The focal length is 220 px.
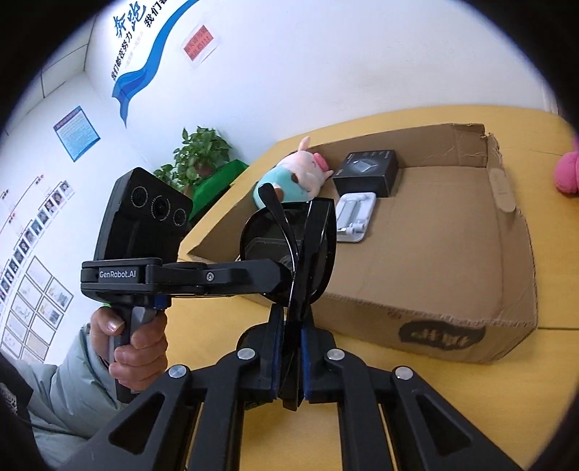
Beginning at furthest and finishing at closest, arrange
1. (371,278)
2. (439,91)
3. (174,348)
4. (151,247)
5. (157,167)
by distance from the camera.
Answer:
(157,167) → (439,91) → (174,348) → (371,278) → (151,247)

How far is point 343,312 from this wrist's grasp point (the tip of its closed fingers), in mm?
64

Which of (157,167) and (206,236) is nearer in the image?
(206,236)

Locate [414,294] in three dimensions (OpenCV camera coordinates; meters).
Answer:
(0.134, 0.047, 0.209)

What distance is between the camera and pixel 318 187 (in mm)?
423

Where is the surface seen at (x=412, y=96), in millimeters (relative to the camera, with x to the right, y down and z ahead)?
(448, -564, 576)

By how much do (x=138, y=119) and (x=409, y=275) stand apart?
7.367 feet

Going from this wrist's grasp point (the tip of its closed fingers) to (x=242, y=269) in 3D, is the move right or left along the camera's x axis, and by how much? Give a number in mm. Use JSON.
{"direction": "left", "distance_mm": 26}

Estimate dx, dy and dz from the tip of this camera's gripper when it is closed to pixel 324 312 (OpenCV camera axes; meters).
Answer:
(0.030, 0.021, 0.069)

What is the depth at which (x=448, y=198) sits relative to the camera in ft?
0.87

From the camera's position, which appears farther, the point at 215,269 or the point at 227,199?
the point at 227,199

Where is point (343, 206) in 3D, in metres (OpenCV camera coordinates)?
(0.085, -0.070, 0.342)

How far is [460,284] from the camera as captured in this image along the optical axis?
7.25 inches

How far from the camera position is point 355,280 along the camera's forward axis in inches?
10.41

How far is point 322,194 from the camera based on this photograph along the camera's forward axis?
0.44 metres

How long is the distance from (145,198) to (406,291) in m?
0.27

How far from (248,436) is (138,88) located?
2.08m

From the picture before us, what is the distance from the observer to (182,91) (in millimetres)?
1006

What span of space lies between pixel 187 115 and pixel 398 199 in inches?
57.06

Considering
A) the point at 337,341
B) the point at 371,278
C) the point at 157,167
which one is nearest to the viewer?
the point at 337,341

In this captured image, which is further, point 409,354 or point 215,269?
point 409,354

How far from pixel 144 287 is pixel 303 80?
97.9 cm

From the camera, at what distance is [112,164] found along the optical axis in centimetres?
155.4

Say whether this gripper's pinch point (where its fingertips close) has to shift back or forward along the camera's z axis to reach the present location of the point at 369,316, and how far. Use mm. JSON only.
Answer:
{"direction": "forward", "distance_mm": 26}

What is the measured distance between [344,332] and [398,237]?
0.482 feet

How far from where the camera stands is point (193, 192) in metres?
1.21

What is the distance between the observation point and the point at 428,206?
0.911ft
